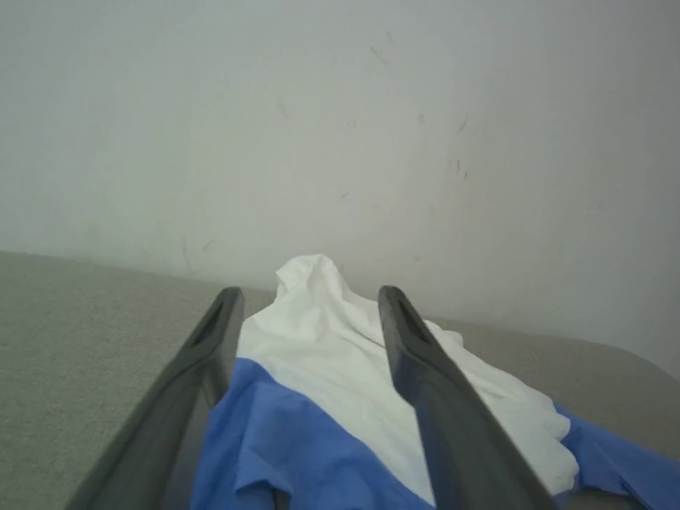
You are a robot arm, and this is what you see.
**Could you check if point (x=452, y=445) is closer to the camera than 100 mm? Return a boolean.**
true

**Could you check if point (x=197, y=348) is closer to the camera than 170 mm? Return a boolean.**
true

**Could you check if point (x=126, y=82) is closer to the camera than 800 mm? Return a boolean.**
true

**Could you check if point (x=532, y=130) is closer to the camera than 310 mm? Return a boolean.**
false

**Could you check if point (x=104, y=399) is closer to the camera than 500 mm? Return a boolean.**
true

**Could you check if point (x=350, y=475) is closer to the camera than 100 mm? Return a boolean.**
false

